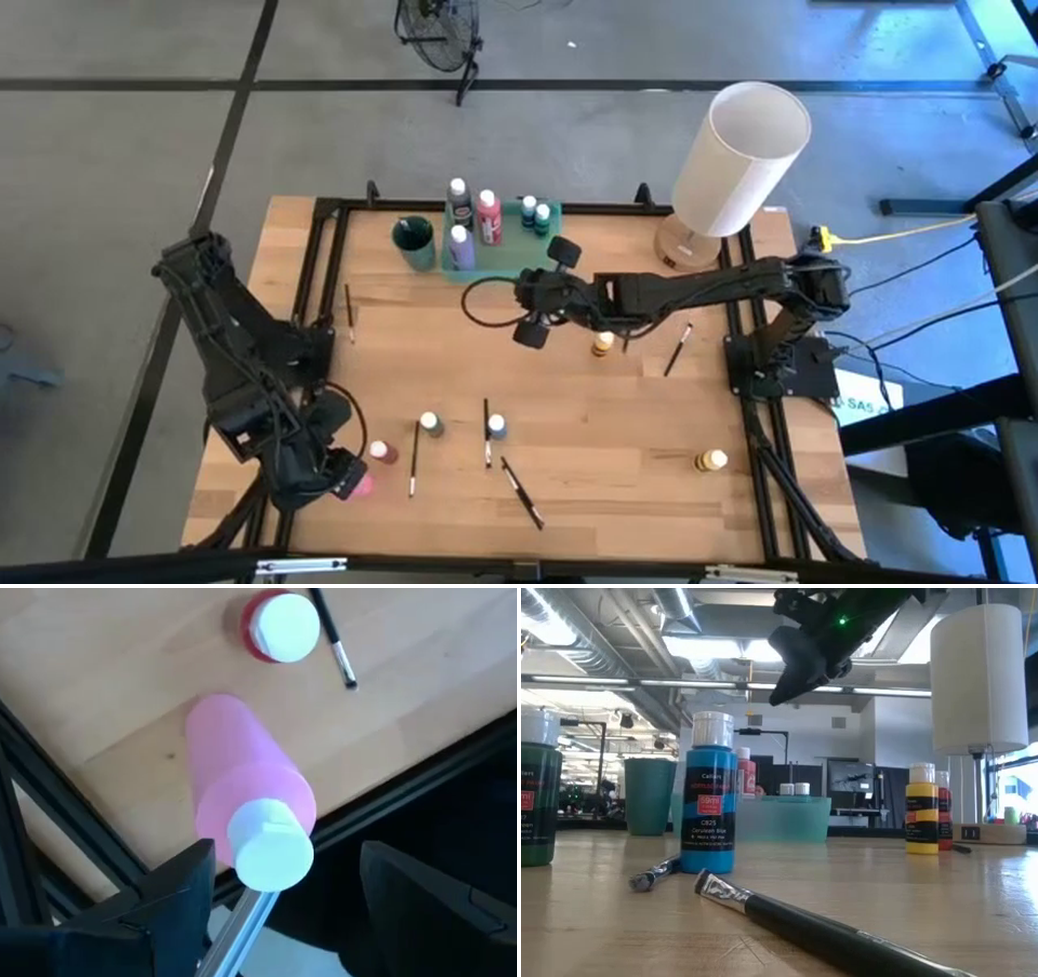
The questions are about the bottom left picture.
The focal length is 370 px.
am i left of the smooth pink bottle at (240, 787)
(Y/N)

N

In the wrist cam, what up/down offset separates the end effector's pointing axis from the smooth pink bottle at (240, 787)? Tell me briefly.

Offset is 0.9 cm up.

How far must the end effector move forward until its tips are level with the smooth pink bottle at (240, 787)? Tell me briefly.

About 3.3 cm along the axis.

